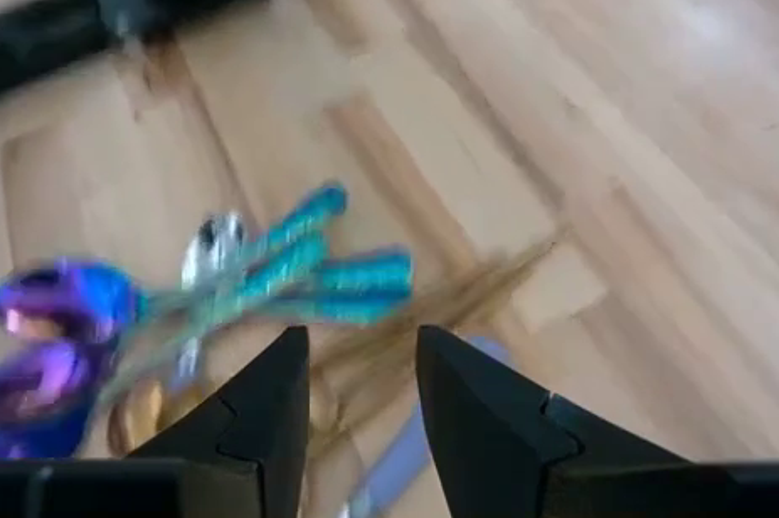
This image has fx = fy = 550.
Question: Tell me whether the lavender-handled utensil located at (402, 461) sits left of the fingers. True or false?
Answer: False

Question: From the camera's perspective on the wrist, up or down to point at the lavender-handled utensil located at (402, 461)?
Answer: Down from the camera's view.

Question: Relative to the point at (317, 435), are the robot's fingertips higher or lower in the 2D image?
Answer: In the 2D image, the robot's fingertips appear higher than the point at (317, 435).

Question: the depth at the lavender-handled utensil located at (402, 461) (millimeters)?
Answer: It's roughly 224 mm from the lens.

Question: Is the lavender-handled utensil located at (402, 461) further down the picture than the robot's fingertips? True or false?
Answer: True.

